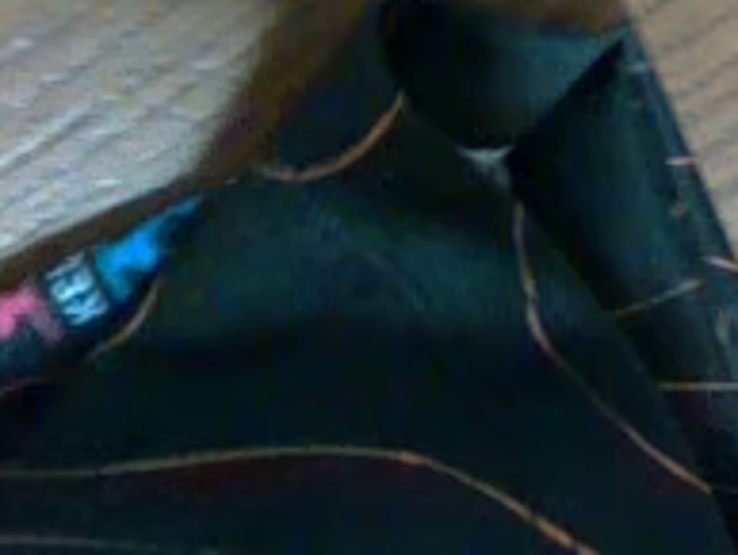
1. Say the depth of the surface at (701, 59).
Roughly 6.0 in from the viewpoint.
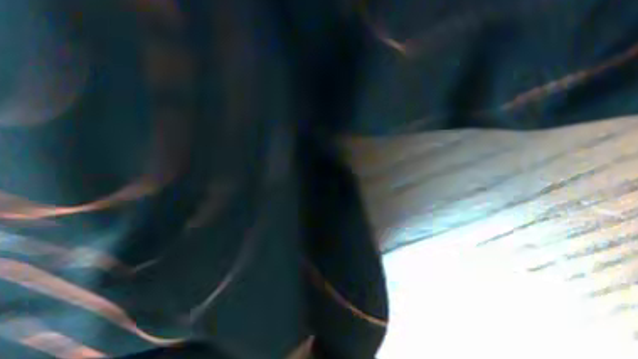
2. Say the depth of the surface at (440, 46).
Roughly 3.6 in from the viewpoint.
